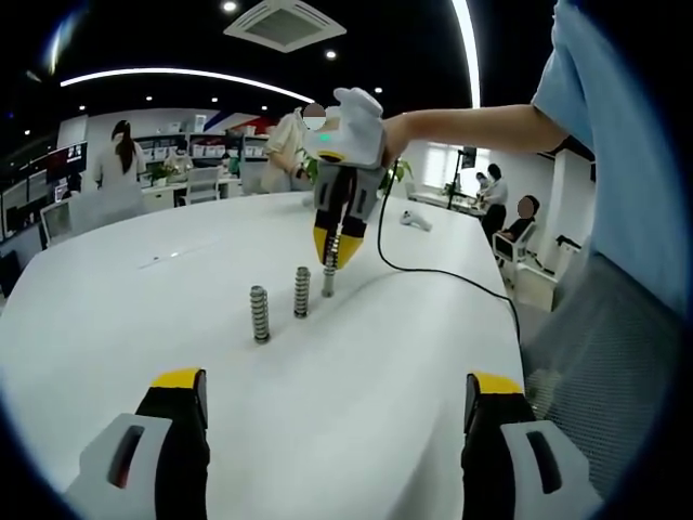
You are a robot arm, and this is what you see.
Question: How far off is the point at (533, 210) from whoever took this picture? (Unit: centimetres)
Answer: 200.6

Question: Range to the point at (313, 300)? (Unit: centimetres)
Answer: 28.6

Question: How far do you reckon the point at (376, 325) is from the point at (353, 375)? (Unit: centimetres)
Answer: 8.0

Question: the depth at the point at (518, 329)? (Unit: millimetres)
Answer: 250

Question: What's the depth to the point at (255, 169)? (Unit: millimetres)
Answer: 2178

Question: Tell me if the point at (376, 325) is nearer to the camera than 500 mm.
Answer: yes

